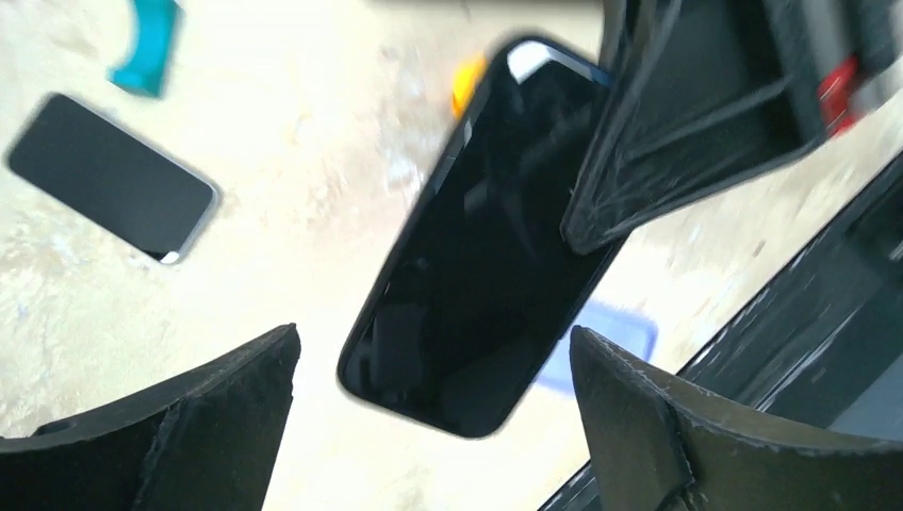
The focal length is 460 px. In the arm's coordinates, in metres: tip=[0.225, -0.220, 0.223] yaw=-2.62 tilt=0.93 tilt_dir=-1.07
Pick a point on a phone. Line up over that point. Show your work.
Phone: at (468, 246)
Where the gripper would land: (434, 330)
Error right in the picture ≈ 0.011 m
Error up in the picture ≈ 0.029 m
Picture right, in the arm's axes = (cos(yaw), sin(yaw)) = (cos(-2.62), sin(-2.62)) = (-0.867, -0.498)
Picture up, in the arm's axes = (-sin(yaw), cos(yaw)) = (0.498, -0.867)
Move = error right × picture right + error up × picture up = 0.011 × (-0.867, -0.498) + 0.029 × (0.498, -0.867) = (0.005, -0.031) m
New position = tip + move = (0.225, -0.220) + (0.005, -0.031) = (0.230, -0.251) m
Length of the move = √(0.005² + (-0.031)²) = 0.031 m
Lined up already (within 0.02 m)? 0.031 ≥ 0.02, so no
